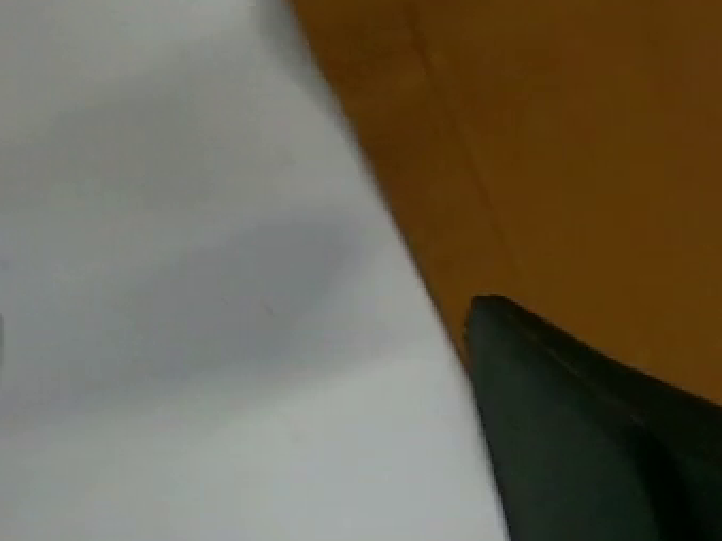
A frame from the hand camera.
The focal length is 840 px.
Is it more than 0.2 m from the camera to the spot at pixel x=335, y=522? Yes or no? yes
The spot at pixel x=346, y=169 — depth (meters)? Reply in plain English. It's roughly 0.178 m from the lens.
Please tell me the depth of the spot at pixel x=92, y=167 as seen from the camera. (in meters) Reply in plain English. 0.170 m or so.
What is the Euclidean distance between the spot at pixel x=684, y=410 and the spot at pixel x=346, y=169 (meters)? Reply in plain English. Just about 0.098 m.
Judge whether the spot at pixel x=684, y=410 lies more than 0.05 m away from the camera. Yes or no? yes
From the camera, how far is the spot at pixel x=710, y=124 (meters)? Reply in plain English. I'd estimate 0.181 m.
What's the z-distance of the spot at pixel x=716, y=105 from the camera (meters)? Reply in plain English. Around 0.178 m.
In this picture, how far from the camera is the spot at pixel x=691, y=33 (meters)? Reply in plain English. The spot at pixel x=691, y=33 sits about 0.167 m away.
